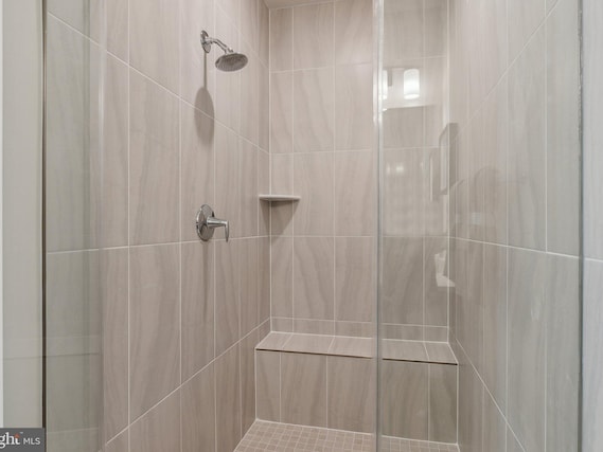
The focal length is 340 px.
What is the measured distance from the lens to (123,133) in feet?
2.98

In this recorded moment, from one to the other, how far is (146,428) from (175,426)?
0.50ft

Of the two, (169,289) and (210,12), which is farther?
(210,12)

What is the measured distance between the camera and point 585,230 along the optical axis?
465 mm

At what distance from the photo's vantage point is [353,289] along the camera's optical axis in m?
1.92

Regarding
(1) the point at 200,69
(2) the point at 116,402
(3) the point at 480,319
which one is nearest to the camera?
(3) the point at 480,319

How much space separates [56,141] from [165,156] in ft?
1.58

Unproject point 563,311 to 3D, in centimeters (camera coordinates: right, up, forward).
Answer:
(40, -13, 51)

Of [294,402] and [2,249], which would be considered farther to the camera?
[294,402]

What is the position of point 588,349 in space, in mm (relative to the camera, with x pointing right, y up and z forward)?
(387, -167, 454)

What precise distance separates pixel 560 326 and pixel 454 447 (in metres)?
0.43

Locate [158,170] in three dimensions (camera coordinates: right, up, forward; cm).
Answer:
(-43, 17, 105)

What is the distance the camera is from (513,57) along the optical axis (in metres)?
0.63

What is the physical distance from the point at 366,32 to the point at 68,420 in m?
2.06

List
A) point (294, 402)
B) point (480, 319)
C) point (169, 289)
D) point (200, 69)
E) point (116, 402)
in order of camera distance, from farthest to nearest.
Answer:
point (294, 402) → point (200, 69) → point (169, 289) → point (116, 402) → point (480, 319)

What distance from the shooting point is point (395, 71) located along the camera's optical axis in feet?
2.61

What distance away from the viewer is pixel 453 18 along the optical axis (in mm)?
741

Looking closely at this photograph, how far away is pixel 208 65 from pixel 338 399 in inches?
65.0

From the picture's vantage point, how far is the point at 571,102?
0.49 meters

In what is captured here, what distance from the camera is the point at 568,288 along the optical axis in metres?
0.50

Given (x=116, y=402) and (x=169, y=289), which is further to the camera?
(x=169, y=289)

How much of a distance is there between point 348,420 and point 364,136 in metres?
1.50

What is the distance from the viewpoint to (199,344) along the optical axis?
1264mm
